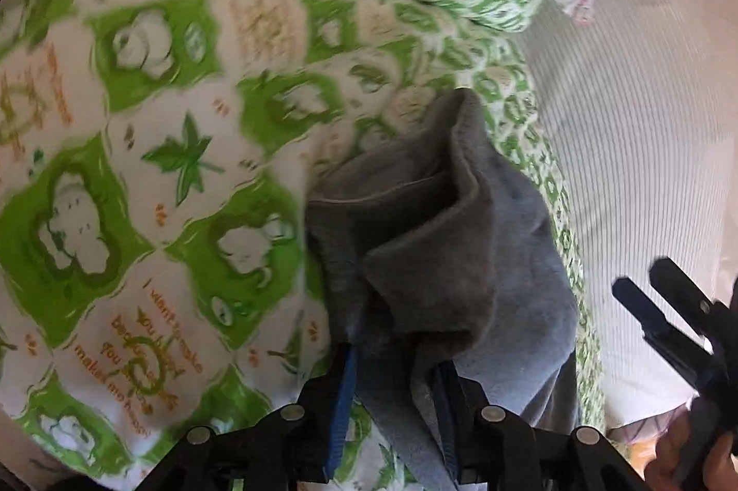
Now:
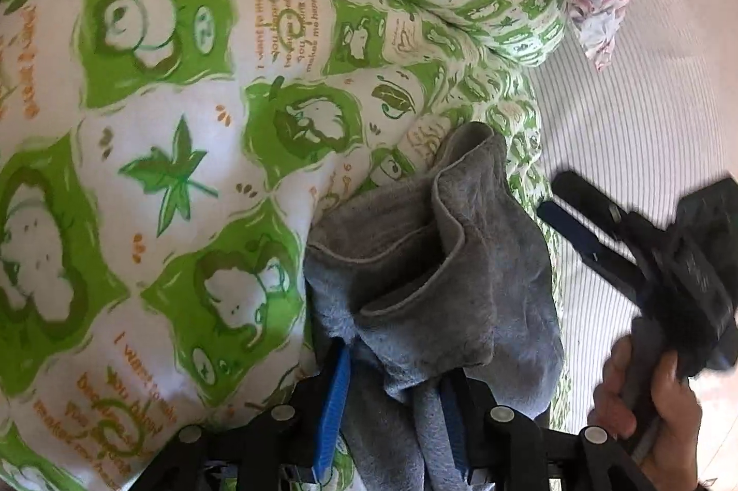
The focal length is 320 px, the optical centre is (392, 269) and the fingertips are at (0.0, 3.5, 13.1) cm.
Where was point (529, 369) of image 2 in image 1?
[539, 319]
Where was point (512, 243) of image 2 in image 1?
[505, 196]
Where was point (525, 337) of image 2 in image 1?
[531, 287]
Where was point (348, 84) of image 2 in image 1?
[326, 68]
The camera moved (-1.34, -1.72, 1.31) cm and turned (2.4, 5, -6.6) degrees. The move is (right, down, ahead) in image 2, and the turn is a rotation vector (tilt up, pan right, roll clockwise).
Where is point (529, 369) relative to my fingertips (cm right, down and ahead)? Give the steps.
Same point in image 1: (539, 319)
Lens distortion: too large to triangulate
Estimated depth: about 14.9 cm
Right of the camera: about 7.1 cm
Down from the camera: about 5.2 cm
From the fingertips = (right, down, depth) - fingertips = (7.1, 5.2, 14.9) - (0.0, 3.5, 13.1) = (7.1, 1.7, 1.8) cm
Would the fingertips close on that exact spot? no
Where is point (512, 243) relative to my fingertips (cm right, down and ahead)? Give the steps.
Same point in image 1: (505, 196)
Lens distortion: small
Without the rotation = (505, 196) rotated by (-2.4, -5, 6.6) degrees = (480, 223)
Shift in x = 480 - 512 = -32 px
Pixels from centre = 480 - 392 = 88 px
Depth = (focal length * move right - pixels from centre * move ahead) / shift = (320 * (-1.34) - 88 * 1.31) / (-32) = (-428.8 - 115.28) / (-32) = -544.08 / (-32) = 17.0 cm
Right of the camera: about 6.7 cm
Down from the camera: about -1.4 cm
From the fingertips = (right, down, depth) - fingertips = (6.7, -1.4, 17.0) - (0.0, 3.5, 13.1) = (6.7, -4.9, 3.9) cm
Would the fingertips close on that exact spot? no
